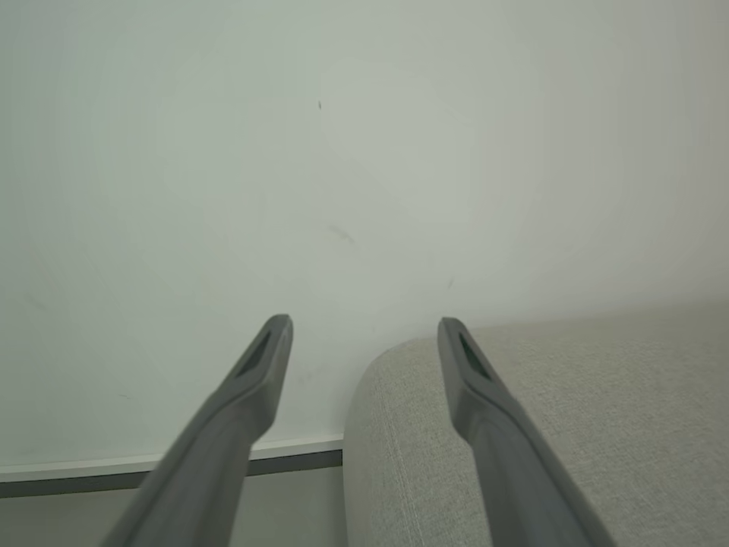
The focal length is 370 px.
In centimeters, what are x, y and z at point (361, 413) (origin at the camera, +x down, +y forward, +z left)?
(14.6, 37.4, 0.4)

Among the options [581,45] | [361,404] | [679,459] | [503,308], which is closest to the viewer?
[679,459]

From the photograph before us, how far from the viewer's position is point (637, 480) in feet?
0.713

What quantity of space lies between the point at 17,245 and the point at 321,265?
382mm

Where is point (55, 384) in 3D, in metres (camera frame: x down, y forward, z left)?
(0.163, 0.528, 0.462)

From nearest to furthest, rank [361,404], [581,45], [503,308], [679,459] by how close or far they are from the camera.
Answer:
1. [679,459]
2. [361,404]
3. [581,45]
4. [503,308]

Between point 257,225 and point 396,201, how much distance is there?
0.186 m

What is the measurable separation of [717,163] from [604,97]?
223mm

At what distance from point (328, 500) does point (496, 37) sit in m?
0.698

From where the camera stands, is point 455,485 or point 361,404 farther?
point 361,404

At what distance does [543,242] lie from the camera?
0.550 metres

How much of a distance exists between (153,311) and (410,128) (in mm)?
423

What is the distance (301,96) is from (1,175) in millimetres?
366

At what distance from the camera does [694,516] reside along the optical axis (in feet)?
0.624

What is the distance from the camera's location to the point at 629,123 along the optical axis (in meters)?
0.498

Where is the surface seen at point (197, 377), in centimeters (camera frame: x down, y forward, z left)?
(16.0, 55.7, 25.8)

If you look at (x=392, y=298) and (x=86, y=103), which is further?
(x=392, y=298)

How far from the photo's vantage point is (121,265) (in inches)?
19.07

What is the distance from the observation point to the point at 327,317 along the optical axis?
551 mm

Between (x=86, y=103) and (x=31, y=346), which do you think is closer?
(x=86, y=103)

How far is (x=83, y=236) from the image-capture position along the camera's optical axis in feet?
1.527

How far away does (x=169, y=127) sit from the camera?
439 millimetres

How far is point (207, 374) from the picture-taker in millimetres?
557
